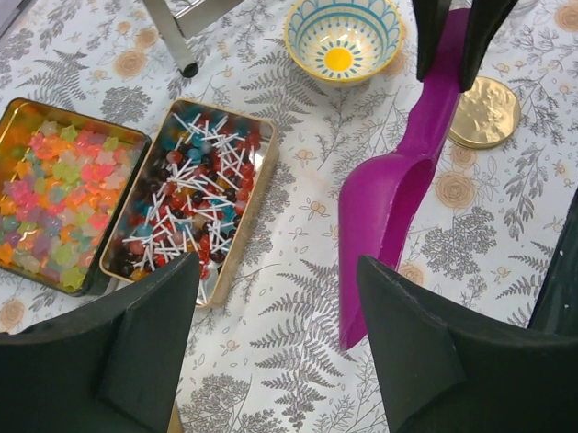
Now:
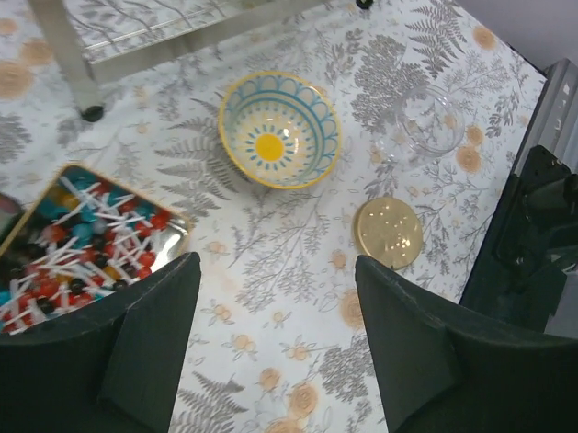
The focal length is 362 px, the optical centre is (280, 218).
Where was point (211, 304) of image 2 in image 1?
[307, 202]
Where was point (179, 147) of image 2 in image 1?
[260, 80]
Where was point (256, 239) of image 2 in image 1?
[340, 142]
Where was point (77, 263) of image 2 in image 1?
[195, 178]
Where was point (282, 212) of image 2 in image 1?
[361, 114]
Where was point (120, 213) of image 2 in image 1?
[220, 134]
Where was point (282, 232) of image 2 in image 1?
[363, 131]
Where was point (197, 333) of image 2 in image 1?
[298, 226]
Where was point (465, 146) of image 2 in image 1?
[566, 6]
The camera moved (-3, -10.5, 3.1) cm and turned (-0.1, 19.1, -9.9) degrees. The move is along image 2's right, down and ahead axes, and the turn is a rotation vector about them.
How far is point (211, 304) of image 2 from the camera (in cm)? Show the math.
In image 1: (307, 202)
Lens distortion: small
With the camera's turn undone = (307, 202) rotated by (0.1, -19.1, 9.9) degrees = (187, 195)
Parallax in y = 195 - 304 = -109 px
Pixels from centre = 195 - 218 = -23 px
Depth = (focal length * move down - pixels from centre * move ahead) / parallax = (362 * (-10.5) - (-23) * 3.1) / (-109) = (-3801 - (-71.3)) / (-109) = -3729.7 / (-109) = 34.2 cm
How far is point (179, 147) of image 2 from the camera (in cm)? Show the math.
In image 1: (260, 80)
Lens distortion: small
With the camera's turn undone = (260, 80) rotated by (0.1, -19.1, 9.9) degrees = (159, 58)
Parallax in y = 58 - 147 = -89 px
Pixels from centre = 58 - 218 = -160 px
Depth = (focal length * move down - pixels from centre * move ahead) / parallax = (362 * (-10.5) - (-160) * 3.1) / (-89) = (-3801 - (-496)) / (-89) = -3305 / (-89) = 37.1 cm
